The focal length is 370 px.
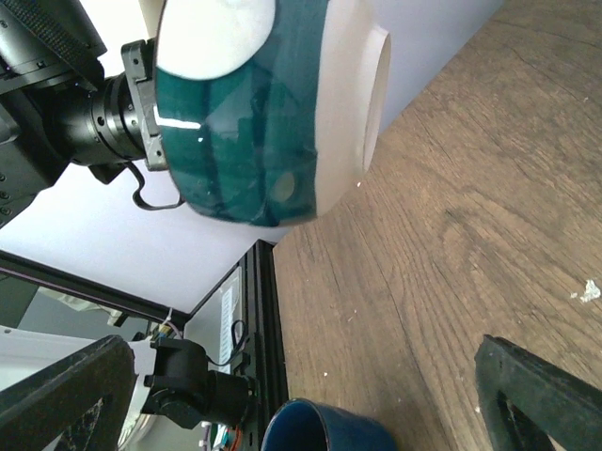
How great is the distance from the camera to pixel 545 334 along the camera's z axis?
25.8 cm

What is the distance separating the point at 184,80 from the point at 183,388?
0.400 meters

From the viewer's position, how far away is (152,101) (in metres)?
0.183

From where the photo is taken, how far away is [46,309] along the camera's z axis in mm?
1447

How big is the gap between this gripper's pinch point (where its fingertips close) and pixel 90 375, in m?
0.049

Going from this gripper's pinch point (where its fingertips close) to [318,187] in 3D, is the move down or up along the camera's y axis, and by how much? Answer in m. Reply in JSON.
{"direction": "up", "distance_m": 0.048}

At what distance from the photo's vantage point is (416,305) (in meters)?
0.357

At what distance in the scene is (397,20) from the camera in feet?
1.670

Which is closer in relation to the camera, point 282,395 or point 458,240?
point 458,240

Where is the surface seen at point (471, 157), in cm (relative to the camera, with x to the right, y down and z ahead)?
(18.1, -7.1, 38.2)

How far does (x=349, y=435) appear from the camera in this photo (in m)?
0.280

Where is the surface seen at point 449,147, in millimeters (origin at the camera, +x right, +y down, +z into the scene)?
(171, -89, 416)

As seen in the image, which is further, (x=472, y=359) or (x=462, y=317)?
(x=462, y=317)

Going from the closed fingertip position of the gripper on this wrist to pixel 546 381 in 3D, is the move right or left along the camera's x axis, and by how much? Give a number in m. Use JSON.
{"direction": "right", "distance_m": 0.045}

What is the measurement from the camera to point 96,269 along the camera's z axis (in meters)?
0.730

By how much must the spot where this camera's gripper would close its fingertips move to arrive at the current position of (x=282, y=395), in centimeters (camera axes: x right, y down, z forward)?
(-2.2, 18.0, 36.7)

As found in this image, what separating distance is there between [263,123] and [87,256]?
0.724m

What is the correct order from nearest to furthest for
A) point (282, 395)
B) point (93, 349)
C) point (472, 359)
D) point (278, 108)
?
point (93, 349), point (278, 108), point (472, 359), point (282, 395)

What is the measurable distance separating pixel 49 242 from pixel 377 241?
0.604 meters

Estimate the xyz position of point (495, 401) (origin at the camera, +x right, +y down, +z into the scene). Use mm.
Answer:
(46, 41, 85)

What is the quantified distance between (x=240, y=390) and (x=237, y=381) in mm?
11

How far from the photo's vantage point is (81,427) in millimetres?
78

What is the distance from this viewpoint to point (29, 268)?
2.249ft

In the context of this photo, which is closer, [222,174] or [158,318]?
[222,174]

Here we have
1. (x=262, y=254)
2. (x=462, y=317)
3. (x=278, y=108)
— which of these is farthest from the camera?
(x=262, y=254)

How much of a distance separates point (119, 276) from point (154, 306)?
10.6 centimetres

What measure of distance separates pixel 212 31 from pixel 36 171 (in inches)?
7.58
